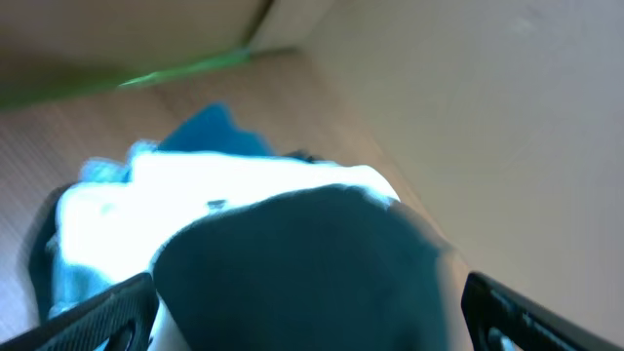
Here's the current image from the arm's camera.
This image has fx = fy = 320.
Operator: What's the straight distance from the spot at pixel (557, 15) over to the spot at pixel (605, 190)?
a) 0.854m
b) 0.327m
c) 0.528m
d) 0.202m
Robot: d
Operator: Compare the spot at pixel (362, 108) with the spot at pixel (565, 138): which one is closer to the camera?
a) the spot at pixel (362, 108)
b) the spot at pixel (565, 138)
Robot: b
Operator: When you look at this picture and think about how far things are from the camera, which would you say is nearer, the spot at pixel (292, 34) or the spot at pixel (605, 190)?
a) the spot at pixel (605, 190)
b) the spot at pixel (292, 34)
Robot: a
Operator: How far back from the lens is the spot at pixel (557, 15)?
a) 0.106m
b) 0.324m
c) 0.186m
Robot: b
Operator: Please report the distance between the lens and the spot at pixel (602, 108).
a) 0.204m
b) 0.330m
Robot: b
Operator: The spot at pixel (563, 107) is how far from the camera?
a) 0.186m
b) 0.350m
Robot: b
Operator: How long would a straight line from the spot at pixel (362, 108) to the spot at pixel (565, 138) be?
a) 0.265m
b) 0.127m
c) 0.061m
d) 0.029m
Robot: a
